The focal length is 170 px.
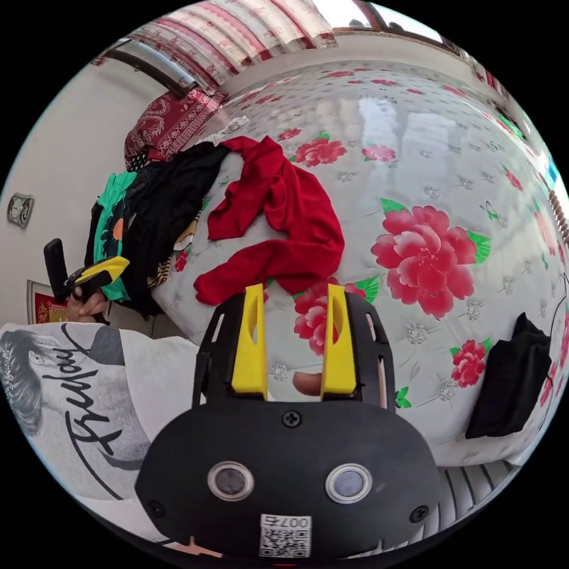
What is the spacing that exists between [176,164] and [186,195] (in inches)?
14.95

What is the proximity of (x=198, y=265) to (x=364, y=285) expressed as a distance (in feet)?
1.915

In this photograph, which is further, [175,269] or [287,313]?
[175,269]

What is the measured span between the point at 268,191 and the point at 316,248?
10.70 inches

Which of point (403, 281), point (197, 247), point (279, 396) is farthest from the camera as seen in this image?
point (197, 247)

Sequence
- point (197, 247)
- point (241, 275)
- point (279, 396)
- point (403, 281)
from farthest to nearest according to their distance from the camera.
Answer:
1. point (197, 247)
2. point (241, 275)
3. point (279, 396)
4. point (403, 281)

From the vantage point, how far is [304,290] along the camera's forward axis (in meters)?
0.406

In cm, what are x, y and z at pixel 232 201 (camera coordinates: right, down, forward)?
(-19.5, -33.0, 55.4)

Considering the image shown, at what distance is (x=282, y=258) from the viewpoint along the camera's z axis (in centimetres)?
41.5

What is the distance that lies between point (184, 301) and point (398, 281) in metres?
0.713

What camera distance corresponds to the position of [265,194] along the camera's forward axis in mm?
479

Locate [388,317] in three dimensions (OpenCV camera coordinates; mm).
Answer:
(222, 60, 314)

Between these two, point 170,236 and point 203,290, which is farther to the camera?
point 170,236

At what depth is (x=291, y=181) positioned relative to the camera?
444mm

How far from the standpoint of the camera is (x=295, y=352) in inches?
15.02

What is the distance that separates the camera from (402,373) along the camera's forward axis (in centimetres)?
27.6

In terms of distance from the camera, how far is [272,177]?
465 mm

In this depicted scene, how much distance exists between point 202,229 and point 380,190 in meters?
0.680

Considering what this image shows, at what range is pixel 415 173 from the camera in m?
0.324

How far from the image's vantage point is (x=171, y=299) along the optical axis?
25.42 inches

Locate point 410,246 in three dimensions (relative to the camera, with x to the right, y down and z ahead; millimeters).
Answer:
(292, -100, 315)

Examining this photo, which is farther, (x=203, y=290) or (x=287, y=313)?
(x=203, y=290)

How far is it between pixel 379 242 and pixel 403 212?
11.6 cm
